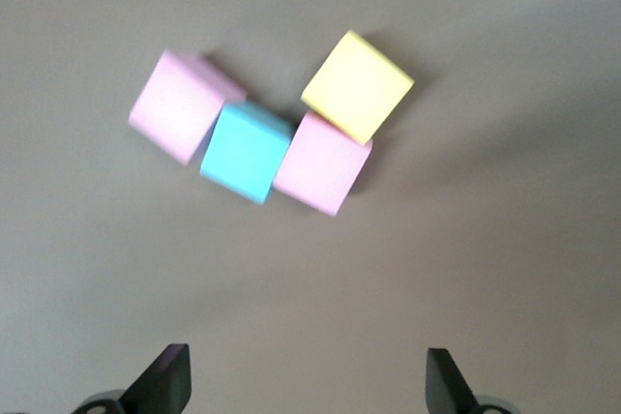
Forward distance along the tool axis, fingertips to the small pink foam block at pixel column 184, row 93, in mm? 166 mm
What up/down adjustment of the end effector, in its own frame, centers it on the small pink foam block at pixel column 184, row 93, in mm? 146 mm up
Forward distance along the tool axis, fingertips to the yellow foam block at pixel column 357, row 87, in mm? 151 mm
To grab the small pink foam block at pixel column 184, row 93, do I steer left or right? Left
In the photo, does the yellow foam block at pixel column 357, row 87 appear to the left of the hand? Nope
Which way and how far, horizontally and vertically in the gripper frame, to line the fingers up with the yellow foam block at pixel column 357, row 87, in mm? 27 mm right / 147 mm up
